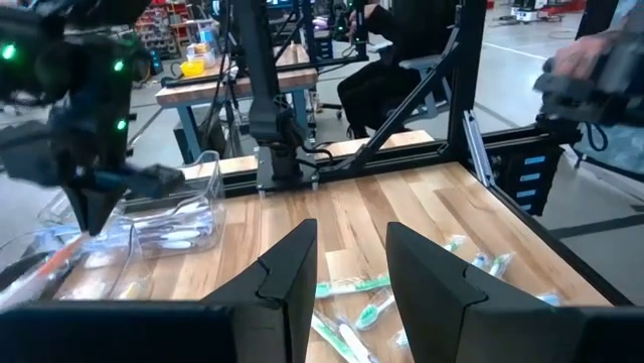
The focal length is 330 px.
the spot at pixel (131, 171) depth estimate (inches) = 13
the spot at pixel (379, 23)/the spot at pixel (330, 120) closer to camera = spot at pixel (379, 23)
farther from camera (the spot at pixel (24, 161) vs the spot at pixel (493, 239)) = spot at pixel (493, 239)
